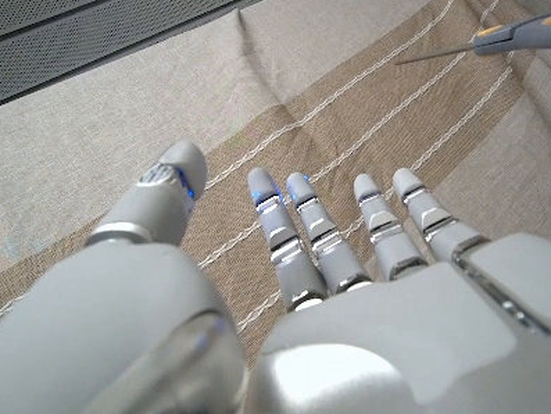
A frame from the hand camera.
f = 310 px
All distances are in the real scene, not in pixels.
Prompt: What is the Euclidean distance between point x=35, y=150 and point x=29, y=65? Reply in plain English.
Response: Close to 91.8 cm.

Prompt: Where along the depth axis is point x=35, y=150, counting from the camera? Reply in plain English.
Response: Around 58.9 cm.

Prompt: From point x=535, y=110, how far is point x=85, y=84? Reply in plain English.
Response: About 92.5 cm apart.

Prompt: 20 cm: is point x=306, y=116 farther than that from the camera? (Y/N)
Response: Y

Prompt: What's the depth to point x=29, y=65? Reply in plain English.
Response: 126.7 cm.

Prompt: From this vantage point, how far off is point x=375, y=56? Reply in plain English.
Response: That's 67.4 cm.

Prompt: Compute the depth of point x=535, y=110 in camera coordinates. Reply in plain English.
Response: It's roughly 60.2 cm from the lens.

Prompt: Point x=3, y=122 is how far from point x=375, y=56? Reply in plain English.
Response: roughly 72.1 cm

